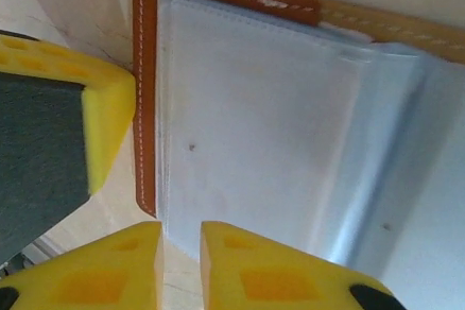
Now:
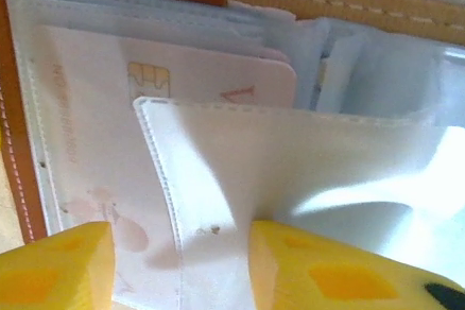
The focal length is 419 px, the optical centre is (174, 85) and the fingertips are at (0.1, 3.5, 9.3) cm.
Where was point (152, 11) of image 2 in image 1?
[260, 24]
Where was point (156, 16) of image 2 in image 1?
[263, 29]
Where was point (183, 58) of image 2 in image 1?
[278, 60]
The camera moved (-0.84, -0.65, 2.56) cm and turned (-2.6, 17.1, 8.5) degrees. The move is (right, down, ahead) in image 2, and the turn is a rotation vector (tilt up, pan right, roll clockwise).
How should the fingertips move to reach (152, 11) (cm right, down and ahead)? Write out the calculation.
Match in image 1: (260, 24)
Lens distortion: small
Without the rotation = (260, 24) rotated by (2.6, -17.1, -8.5) degrees = (123, 3)
Parallax in x = 123 - 152 = -29 px
Pixels from centre = 123 - 174 = -51 px
Depth = (focal length * move right - pixels from centre * move ahead) / parallax = (419 * (-0.84) - (-51) * 2.56) / (-29) = (-351.96 - (-130.56)) / (-29) = -221.4 / (-29) = 7.6 cm
Right of the camera = (x - centre x) * depth / focal length = (152 - 174) * 7.6 / 419 = -0.4 cm
Down from the camera = (y - centre y) * depth / focal length = (11 - 85) * 7.6 / 419 = -1.3 cm
From the fingertips = (right, down, depth) - fingertips = (-0.4, -1.3, 7.6) - (0.1, 3.5, 9.3) = (-0.5, -4.8, -1.7) cm
Would closing now pinch that exact spot? no
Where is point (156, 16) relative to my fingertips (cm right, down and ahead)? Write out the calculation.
Match in image 1: (263, 29)
Lens distortion: small
Without the rotation = (263, 29) rotated by (2.6, -17.1, -8.5) degrees = (127, 7)
Parallax in x = 127 - 156 = -29 px
Pixels from centre = 127 - 174 = -47 px
Depth = (focal length * move right - pixels from centre * move ahead) / parallax = (419 * (-0.84) - (-47) * 2.56) / (-29) = (-351.96 - (-120.32)) / (-29) = -231.64 / (-29) = 8.0 cm
Right of the camera = (x - centre x) * depth / focal length = (156 - 174) * 8.0 / 419 = -0.3 cm
Down from the camera = (y - centre y) * depth / focal length = (16 - 85) * 8.0 / 419 = -1.3 cm
From the fingertips = (right, down, depth) - fingertips = (-0.3, -1.3, 8.0) - (0.1, 3.5, 9.3) = (-0.4, -4.8, -1.3) cm
Would closing now pinch that exact spot? no
